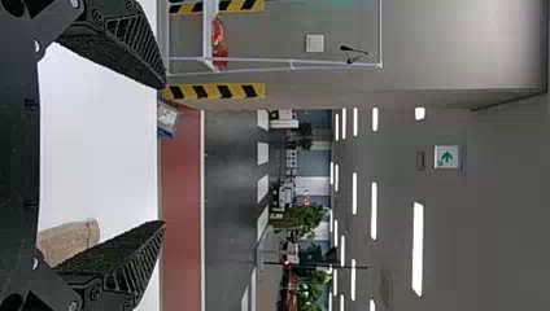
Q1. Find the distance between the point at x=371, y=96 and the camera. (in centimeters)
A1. 214.9 cm

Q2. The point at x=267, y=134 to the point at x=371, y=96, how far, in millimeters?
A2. 6175 mm

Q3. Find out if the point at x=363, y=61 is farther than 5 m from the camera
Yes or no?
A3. No

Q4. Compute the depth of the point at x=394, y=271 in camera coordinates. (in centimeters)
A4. 479.9 cm

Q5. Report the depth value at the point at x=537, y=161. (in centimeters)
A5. 191.3 cm

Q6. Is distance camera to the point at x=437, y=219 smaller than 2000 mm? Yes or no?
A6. No

